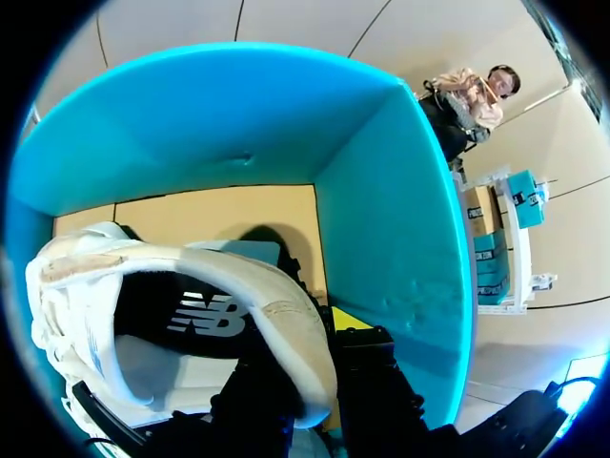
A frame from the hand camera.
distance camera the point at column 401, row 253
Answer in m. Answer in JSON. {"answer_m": 0.092}
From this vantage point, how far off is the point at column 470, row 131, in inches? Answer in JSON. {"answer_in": 27.6}
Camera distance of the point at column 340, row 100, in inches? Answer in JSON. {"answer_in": 3.3}
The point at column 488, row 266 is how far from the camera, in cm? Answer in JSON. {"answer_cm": 84.9}
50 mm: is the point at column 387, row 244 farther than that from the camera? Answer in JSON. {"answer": true}
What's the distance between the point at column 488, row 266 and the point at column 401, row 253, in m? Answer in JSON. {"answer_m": 1.228}
